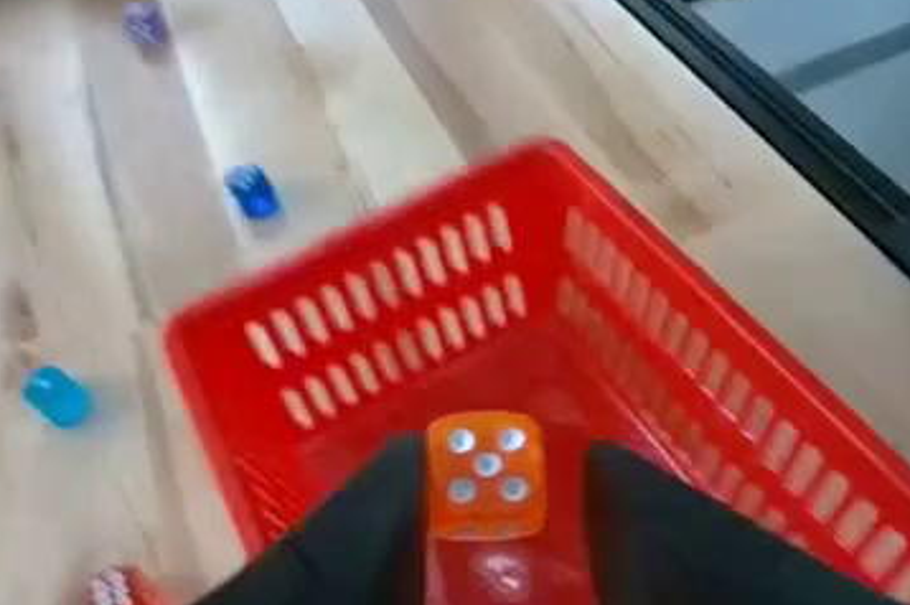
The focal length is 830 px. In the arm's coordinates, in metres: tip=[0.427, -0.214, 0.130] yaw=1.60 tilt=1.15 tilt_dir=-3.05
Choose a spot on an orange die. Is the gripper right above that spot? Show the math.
Orange die: at (486, 451)
Where the gripper would land: (508, 487)
Error right in the image ≈ -0.002 m
Error up in the image ≈ 0.000 m
Image right, in the arm's axes = (cos(yaw), sin(yaw)) = (cos(1.60), sin(1.60)) = (-0.029, 1.000)
Image up, in the arm's axes = (-sin(yaw), cos(yaw)) = (-1.000, -0.029)
Move = error right × image right + error up × image up = -0.002 × (-0.029, 1.000) + 0.000 × (-1.000, -0.029) = (0.000, -0.002) m
New position = tip + move = (0.427, -0.214) + (0.000, -0.002) = (0.427, -0.216) m
Distance to move = √(0.000² + (-0.002)²) = 0.002 m
Lined up (within 0.02 m)? 0.002 < 0.02, so yes
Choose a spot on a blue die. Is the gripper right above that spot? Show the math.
Blue die: at (62, 400)
Where the gripper would land: (508, 487)
Error right in the image ≈ -0.138 m
Error up in the image ≈ 0.105 m
Image right, in the arm's axes = (cos(yaw), sin(yaw)) = (cos(1.60), sin(1.60)) = (-0.029, 1.000)
Image up, in the arm's axes = (-sin(yaw), cos(yaw)) = (-1.000, -0.029)
Move = error right × image right + error up × image up = -0.138 × (-0.029, 1.000) + 0.105 × (-1.000, -0.029) = (-0.101, -0.141) m
New position = tip + move = (0.427, -0.214) + (-0.101, -0.141) = (0.326, -0.355) m
Distance to move = √((-0.101)² + (-0.141)²) = 0.173 m
Lined up (within 0.02 m)? 0.173 ≥ 0.02, so no
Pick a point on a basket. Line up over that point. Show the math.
Basket: at (509, 298)
Where the gripper would land: (508, 487)
Error right in the image ≈ 0.002 m
Error up in the image ≈ 0.118 m
Image right, in the arm's axes = (cos(yaw), sin(yaw)) = (cos(1.60), sin(1.60)) = (-0.029, 1.000)
Image up, in the arm's axes = (-sin(yaw), cos(yaw)) = (-1.000, -0.029)
Move = error right × image right + error up × image up = 0.002 × (-0.029, 1.000) + 0.118 × (-1.000, -0.029) = (-0.118, -0.001) m
New position = tip + move = (0.427, -0.214) + (-0.118, -0.001) = (0.309, -0.215) m
Distance to move = √((-0.118)² + (-0.001)²) = 0.118 m
Lined up already (within 0.02 m)? 0.118 ≥ 0.02, so no
